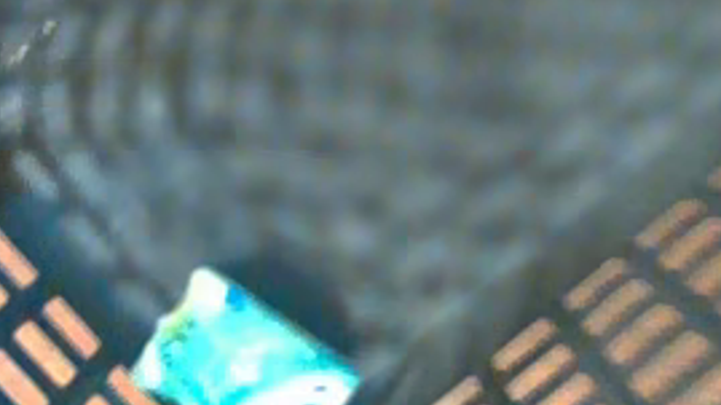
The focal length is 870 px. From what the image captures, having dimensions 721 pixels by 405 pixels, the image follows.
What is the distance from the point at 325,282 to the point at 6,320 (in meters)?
0.117

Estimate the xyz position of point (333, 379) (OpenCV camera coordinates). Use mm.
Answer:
(-10, 66, 336)

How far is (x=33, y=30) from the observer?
33.7 cm

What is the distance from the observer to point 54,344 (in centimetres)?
32.3

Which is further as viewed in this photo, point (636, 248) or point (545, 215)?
point (545, 215)

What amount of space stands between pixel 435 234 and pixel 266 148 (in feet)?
0.248

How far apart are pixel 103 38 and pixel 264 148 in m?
0.075

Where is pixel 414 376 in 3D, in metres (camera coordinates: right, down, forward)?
(0.022, 0.070, 0.361)

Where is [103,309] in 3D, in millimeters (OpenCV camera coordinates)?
(-101, 42, 355)

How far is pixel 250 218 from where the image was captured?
352 mm

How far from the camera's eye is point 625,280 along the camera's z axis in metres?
0.316

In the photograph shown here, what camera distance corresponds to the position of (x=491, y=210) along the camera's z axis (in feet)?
1.149

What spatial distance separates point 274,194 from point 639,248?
14.3 centimetres

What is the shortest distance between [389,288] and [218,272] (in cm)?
6.9

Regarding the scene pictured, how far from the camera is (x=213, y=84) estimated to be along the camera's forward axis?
342 mm

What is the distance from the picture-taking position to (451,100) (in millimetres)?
343

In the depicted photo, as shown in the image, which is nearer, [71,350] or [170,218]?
[71,350]

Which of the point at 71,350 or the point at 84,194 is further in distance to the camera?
the point at 84,194

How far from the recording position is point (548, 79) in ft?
1.121

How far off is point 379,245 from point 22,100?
150 mm

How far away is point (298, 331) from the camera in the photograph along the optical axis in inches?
14.16
